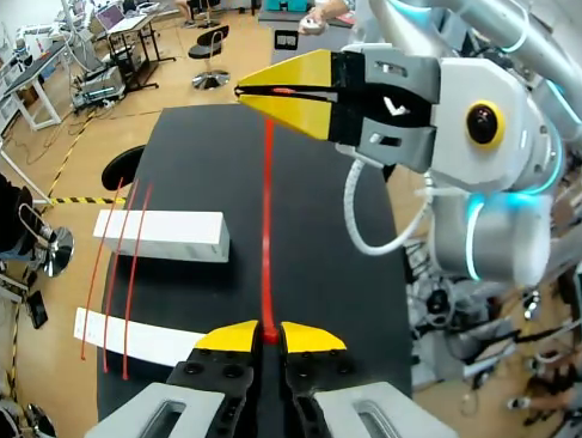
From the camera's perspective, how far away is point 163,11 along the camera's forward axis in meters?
3.036

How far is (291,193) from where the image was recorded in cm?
61.2

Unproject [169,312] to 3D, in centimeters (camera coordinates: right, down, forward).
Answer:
(-24.8, 19.5, 45.3)

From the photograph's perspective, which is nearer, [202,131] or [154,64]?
[202,131]

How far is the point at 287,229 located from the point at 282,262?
0.079m

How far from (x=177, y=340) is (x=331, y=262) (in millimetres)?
346

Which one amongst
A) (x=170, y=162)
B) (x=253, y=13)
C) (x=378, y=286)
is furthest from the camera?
(x=253, y=13)

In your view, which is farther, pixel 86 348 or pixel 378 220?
pixel 86 348

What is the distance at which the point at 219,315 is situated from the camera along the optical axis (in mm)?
464

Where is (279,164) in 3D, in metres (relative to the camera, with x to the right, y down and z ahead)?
(-0.030, -0.142, 0.651)

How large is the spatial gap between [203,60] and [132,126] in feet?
3.846

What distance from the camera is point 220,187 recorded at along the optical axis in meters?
0.604

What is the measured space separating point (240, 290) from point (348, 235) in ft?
0.879

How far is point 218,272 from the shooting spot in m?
0.506

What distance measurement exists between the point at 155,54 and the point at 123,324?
3.349m

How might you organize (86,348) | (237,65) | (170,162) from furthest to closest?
(237,65) > (86,348) > (170,162)

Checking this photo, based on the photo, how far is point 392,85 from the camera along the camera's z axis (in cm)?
12.5

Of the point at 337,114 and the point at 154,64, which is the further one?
the point at 154,64

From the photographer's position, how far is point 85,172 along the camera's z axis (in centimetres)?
151.1

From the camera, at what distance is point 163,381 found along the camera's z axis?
38.4 cm

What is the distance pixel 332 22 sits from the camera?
1.269 metres

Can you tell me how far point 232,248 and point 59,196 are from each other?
1939mm

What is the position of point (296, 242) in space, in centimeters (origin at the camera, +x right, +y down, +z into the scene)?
(1.3, 5.1, 55.4)
